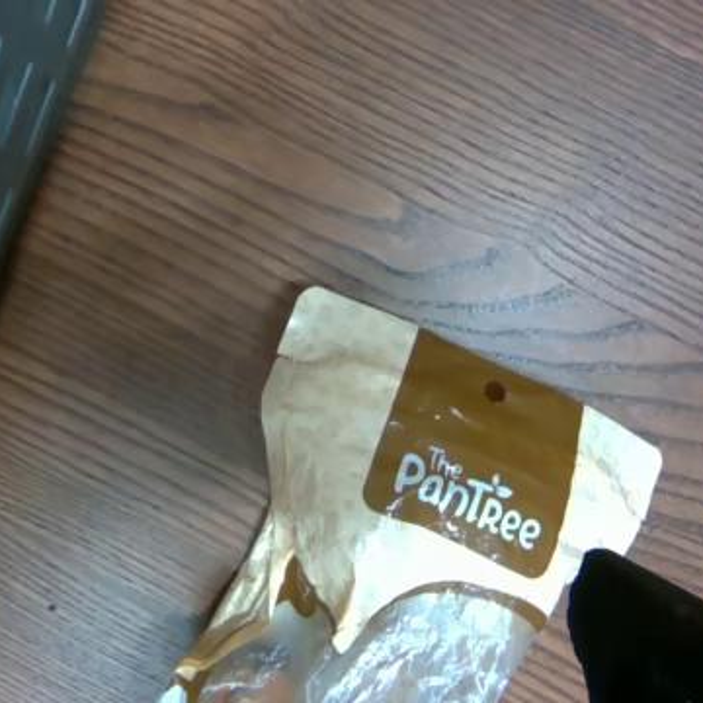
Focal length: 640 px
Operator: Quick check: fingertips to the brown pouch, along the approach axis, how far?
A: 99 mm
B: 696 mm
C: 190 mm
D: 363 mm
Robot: A
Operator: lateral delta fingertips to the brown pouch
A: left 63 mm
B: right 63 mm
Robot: B
